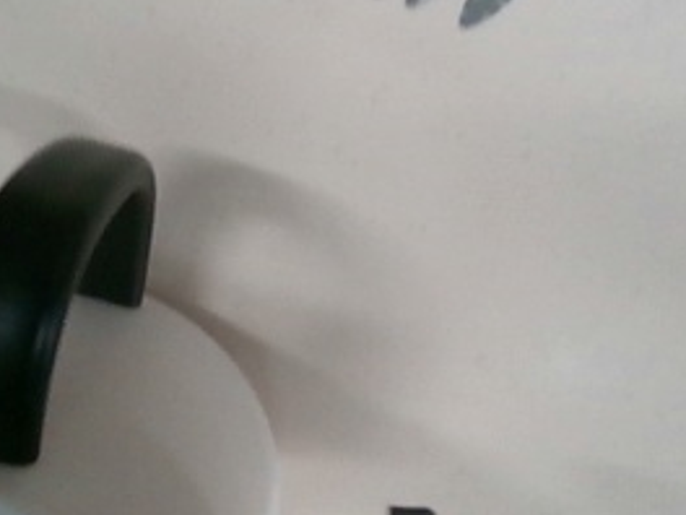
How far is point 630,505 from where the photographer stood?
0.213 metres

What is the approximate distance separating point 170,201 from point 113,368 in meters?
0.044

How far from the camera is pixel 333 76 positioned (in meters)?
0.187

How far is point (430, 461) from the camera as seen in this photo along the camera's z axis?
212 millimetres

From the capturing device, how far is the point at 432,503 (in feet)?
0.707

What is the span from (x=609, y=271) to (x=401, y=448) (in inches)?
2.19

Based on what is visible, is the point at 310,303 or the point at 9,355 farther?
the point at 310,303

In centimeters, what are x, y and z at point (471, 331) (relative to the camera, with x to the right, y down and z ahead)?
(2.5, 1.4, 20.2)

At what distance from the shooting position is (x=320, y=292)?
201 millimetres

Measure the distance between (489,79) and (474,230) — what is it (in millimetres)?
29

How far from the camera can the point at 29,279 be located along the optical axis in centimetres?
12.3

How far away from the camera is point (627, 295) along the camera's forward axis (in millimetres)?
198

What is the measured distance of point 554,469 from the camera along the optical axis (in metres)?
0.211

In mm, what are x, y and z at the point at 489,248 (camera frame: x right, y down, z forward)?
(28, -2, 196)

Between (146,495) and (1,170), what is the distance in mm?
86

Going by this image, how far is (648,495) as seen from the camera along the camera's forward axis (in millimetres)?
212

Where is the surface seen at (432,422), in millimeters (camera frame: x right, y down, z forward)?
(18, 34, 209)

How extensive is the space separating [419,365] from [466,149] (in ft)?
0.148

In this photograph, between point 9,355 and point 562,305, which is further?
point 562,305

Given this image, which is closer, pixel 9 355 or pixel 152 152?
pixel 9 355

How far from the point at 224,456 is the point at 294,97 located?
0.067m
